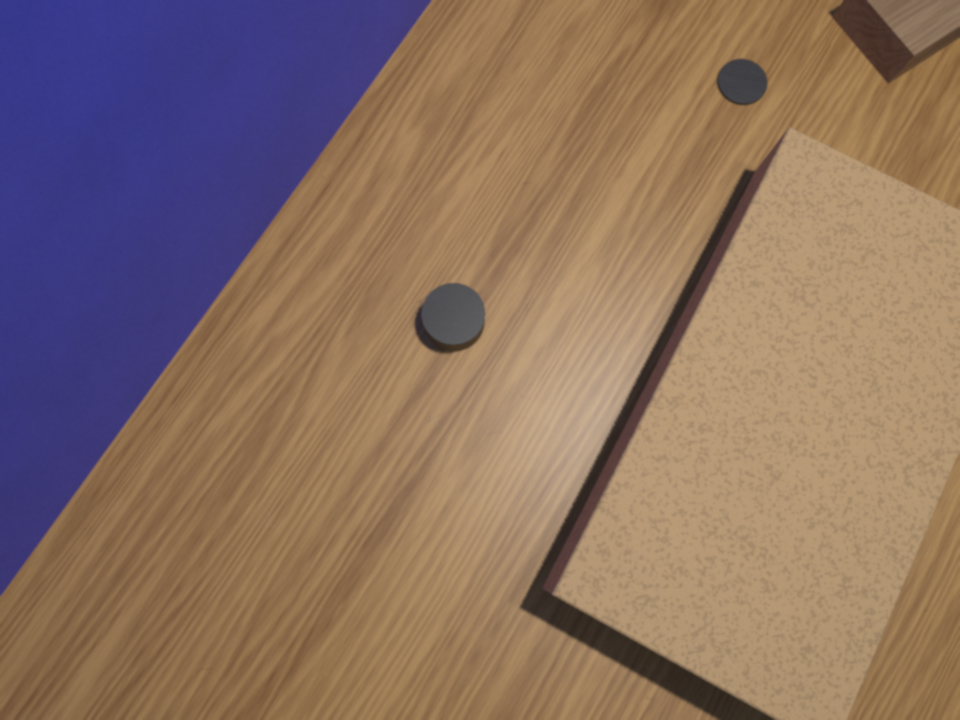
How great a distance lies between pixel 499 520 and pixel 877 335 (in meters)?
0.182

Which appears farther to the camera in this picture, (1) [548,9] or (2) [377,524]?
(1) [548,9]

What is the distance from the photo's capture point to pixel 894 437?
0.345 metres

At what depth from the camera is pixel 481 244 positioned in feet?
1.343

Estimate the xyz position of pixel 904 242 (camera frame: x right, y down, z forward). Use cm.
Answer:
(18.5, -5.1, 36.3)

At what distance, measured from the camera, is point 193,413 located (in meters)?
0.390

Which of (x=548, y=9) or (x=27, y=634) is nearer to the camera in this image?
(x=27, y=634)

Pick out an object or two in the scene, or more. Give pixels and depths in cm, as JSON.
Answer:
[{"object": "cap", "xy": [453, 316], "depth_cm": 38.6}]

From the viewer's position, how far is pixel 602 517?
1.104ft

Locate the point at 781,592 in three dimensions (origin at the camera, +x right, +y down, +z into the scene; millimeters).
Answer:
(120, 92, 331)

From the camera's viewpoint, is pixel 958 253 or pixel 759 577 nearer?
pixel 759 577

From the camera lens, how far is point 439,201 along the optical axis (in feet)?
1.358

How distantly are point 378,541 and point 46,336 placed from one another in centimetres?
16.4

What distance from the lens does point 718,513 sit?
13.28 inches

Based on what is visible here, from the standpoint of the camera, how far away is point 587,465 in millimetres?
387

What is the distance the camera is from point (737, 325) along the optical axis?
0.354 meters

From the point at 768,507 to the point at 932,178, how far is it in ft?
0.670

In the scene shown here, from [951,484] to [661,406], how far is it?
15.4cm
